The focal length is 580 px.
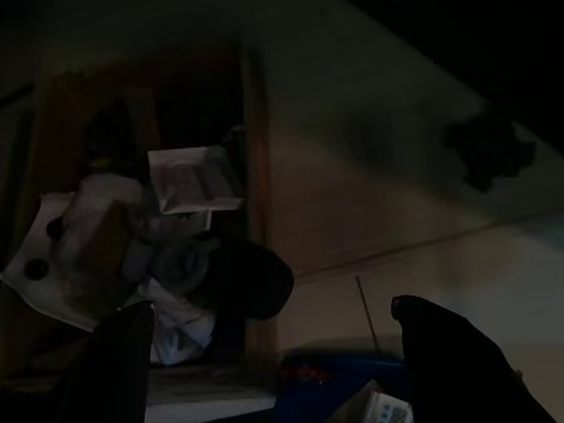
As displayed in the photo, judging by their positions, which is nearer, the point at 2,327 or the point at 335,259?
the point at 2,327

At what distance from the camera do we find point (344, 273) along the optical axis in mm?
739

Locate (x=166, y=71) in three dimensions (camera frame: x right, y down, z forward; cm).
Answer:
(-15.3, -18.4, 75.7)

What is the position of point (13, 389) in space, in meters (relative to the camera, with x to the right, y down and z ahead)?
(-0.284, 0.189, 0.590)

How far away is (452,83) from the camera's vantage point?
834 mm

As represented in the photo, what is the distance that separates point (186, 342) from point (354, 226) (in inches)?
11.38

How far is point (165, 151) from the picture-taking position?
749 millimetres

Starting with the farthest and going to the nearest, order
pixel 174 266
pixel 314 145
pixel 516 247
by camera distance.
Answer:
pixel 314 145 > pixel 516 247 > pixel 174 266

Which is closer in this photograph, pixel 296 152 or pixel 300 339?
pixel 300 339

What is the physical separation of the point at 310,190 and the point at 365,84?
0.609ft

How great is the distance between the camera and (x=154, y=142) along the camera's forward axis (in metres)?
0.754

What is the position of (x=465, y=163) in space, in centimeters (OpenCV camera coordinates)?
(23.1, -6.1, 77.0)

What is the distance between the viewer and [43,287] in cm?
63.4

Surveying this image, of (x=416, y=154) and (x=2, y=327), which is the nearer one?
(x=2, y=327)

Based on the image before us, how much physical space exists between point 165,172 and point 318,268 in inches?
9.00

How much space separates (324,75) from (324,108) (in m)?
0.058

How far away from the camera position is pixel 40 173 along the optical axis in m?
0.726

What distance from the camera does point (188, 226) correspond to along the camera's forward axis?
2.054 ft

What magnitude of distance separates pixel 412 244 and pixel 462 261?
61 millimetres

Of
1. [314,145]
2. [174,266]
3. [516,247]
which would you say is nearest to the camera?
[174,266]

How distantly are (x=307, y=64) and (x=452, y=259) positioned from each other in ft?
1.218

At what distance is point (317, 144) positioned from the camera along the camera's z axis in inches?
32.83

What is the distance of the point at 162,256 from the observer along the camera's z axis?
1.967ft
